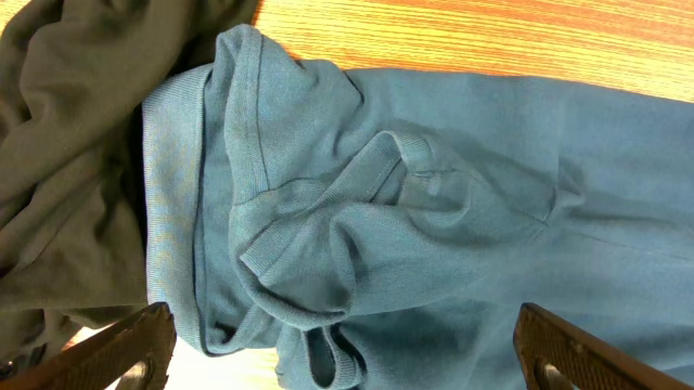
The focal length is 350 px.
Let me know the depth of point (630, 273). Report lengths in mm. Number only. 276
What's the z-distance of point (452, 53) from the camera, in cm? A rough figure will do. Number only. 25
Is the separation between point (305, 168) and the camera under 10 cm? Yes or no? No
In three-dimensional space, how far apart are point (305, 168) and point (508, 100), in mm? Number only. 154
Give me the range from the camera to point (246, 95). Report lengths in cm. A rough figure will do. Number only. 22
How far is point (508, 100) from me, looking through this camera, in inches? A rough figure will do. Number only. 10
